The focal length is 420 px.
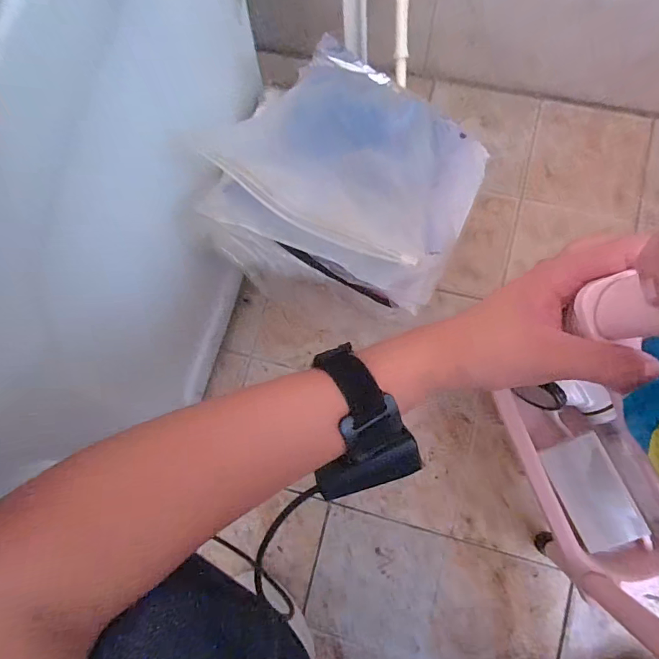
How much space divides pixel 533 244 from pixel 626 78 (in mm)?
236

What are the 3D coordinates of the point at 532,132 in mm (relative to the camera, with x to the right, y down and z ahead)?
(277, -269, 567)

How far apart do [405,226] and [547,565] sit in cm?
44.8

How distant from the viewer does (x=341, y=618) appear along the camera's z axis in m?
0.502

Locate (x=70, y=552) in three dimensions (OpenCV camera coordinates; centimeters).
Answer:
(-10.6, 9.1, 17.0)

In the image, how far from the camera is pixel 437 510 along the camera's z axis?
1.683 feet

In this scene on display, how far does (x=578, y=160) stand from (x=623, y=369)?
0.463 m

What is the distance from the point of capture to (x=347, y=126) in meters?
0.372

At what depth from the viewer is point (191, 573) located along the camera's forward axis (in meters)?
0.237

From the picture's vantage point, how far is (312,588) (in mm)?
511

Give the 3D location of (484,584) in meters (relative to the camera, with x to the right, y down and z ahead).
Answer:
(0.187, 0.307, 0.500)

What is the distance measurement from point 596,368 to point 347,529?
0.397 metres

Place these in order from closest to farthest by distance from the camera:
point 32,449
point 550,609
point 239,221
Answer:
point 32,449 → point 239,221 → point 550,609

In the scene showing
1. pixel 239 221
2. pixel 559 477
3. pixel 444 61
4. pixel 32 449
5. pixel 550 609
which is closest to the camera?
pixel 32 449

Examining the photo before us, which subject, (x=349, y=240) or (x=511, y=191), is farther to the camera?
(x=511, y=191)

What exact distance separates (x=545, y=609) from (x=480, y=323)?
0.453 meters

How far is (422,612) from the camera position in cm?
49.9

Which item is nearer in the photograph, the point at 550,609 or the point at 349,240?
the point at 349,240

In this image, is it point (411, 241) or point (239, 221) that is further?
point (239, 221)

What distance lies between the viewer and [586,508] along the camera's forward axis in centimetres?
42.0

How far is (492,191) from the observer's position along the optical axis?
1.839 feet

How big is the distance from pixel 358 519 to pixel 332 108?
46.1 centimetres

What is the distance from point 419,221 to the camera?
0.317 meters
